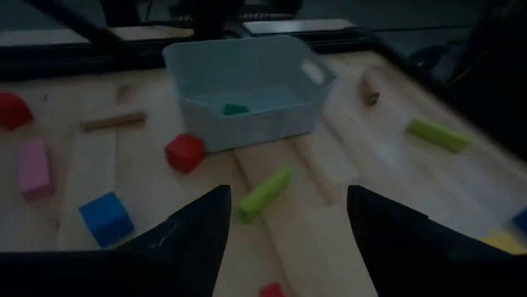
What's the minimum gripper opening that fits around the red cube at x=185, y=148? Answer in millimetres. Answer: Roughly 43 mm
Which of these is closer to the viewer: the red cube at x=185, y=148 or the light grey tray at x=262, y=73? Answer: The red cube
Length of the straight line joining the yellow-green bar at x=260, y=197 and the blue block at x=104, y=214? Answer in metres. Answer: Roughly 0.14 m
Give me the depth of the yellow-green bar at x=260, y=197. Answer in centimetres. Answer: Roughly 26 cm
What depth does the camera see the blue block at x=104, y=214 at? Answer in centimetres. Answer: Roughly 23 cm
